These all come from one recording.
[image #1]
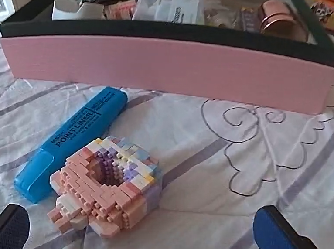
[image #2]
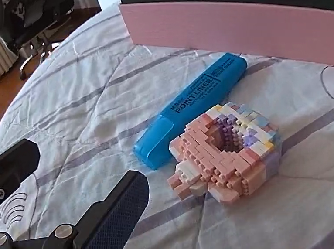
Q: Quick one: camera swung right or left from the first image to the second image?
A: left
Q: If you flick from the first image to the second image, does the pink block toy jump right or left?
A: right
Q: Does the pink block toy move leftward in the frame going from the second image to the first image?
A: yes
